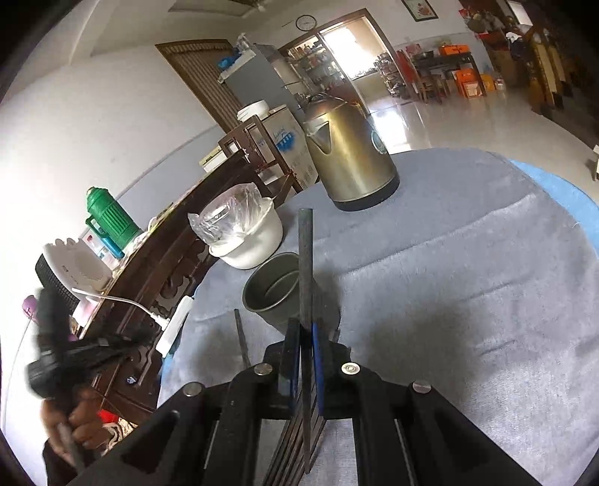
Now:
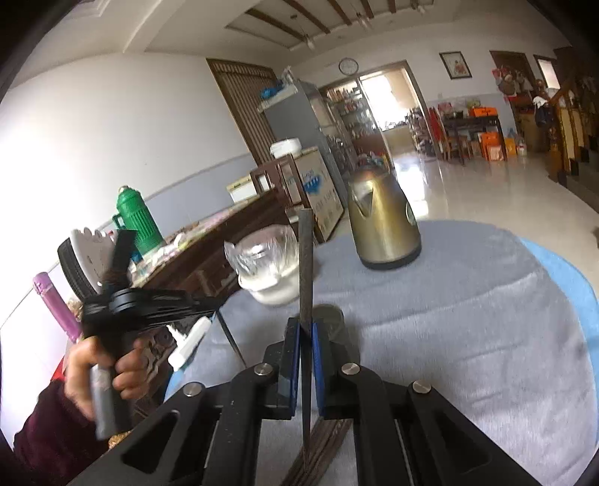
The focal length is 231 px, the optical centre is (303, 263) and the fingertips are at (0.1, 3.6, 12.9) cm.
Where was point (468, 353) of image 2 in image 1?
[468, 293]
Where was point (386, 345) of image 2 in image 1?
[368, 293]
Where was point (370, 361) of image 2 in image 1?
[352, 315]
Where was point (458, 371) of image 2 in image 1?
[458, 316]
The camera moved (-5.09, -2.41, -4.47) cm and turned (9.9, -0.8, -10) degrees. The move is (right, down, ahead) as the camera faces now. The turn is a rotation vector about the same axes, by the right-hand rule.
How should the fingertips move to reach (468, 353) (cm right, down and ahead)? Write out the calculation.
Same point in image 1: (468, 293)
Lens distortion: too large to triangulate
Depth ≈ 24.1 cm
Right of the camera ≈ 23.0 cm
Down from the camera ≈ 12.4 cm
Offset = (right, down, depth) − fingertips = (23.0, 12.4, 24.1) − (0.1, 3.6, 12.9) = (22.9, 8.8, 11.2) cm
Between the fingers? no
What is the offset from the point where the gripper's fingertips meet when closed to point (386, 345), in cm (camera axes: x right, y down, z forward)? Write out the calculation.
Same point in image 1: (368, 293)
Lens distortion: too large to triangulate
Depth ≈ 32.6 cm
Right of the camera ≈ 13.0 cm
Down from the camera ≈ 12.6 cm
Offset = (right, down, depth) − fingertips = (13.0, 12.6, 32.6) − (0.1, 3.6, 12.9) = (12.9, 9.0, 19.7) cm
Between the fingers? no
